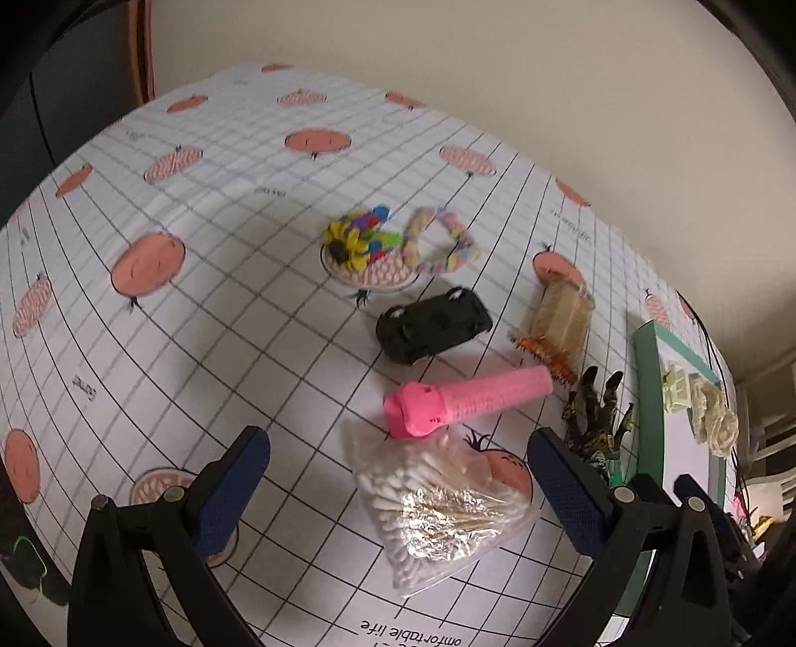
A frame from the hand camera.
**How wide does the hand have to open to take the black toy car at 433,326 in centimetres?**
3.4

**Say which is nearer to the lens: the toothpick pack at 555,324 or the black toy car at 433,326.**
black toy car

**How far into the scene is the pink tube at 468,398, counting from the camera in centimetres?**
16.0

